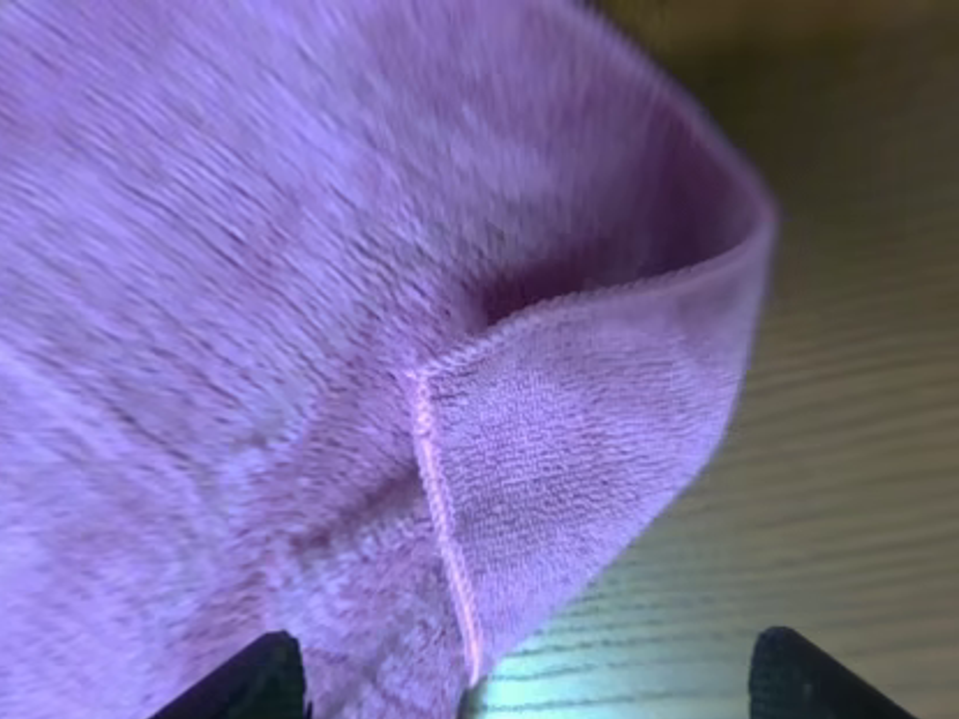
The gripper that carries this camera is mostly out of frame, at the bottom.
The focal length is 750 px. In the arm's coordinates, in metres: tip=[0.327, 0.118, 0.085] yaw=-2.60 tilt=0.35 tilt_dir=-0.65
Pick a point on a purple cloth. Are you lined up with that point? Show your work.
Purple cloth: at (271, 347)
Going straight down, the gripper lands at: (564, 530)
Offset right in the picture ≈ -0.076 m
Offset up in the picture ≈ 0.040 m
Picture right, in the arm's axes = (cos(yaw), sin(yaw)) = (cos(-2.60), sin(-2.60)) = (-0.857, -0.516)
Picture up, in the arm's axes = (-sin(yaw), cos(yaw)) = (0.516, -0.857)
Move = offset right · picture right + offset up · picture up = -0.076 · (-0.857, -0.516) + 0.040 · (0.516, -0.857) = (0.086, 0.005) m
Target = tip + move = (0.327, 0.118) + (0.086, 0.005) = (0.413, 0.123) m
Length of the move = √(0.086² + 0.005²) = 0.086 m
Lined up (within 0.02 m)? 0.086 ≥ 0.02, so no
